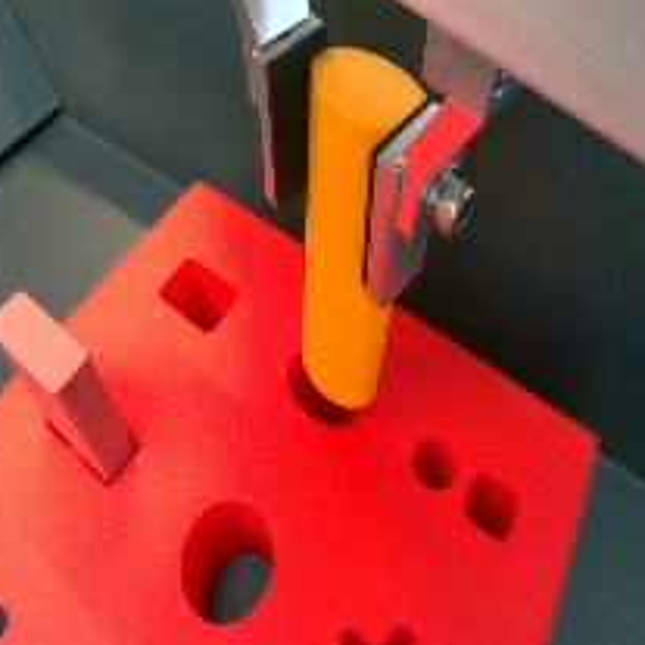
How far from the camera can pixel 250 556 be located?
9.04 inches

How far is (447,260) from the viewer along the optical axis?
0.27 metres

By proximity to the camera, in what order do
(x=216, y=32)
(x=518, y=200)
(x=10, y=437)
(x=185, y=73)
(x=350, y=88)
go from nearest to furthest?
(x=350, y=88) < (x=10, y=437) < (x=518, y=200) < (x=216, y=32) < (x=185, y=73)

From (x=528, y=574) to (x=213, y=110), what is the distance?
262 millimetres

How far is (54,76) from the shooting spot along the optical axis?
384 millimetres

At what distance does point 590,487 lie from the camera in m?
0.25

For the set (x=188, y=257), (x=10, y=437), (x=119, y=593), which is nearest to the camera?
(x=119, y=593)

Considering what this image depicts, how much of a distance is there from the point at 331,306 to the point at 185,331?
0.10m

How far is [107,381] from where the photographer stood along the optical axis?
0.723 ft

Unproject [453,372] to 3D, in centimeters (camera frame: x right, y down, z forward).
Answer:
(6.0, 1.7, 22.4)

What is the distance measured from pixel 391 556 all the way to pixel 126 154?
30.5 cm

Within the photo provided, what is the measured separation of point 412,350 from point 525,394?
5.2cm

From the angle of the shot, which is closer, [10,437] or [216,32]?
[10,437]

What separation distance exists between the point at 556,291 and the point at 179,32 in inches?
9.79

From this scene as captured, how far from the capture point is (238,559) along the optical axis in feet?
0.75

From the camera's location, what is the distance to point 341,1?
239mm

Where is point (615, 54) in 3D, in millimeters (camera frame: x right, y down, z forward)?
(34, -24, 57)

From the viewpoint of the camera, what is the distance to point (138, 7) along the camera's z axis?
31.1cm

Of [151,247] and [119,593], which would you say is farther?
[151,247]

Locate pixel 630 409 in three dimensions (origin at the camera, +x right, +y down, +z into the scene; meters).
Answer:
(0.154, 0.033, 0.243)

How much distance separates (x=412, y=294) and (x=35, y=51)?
336 mm

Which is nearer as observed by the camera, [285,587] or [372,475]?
[285,587]

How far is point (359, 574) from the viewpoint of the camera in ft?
0.60
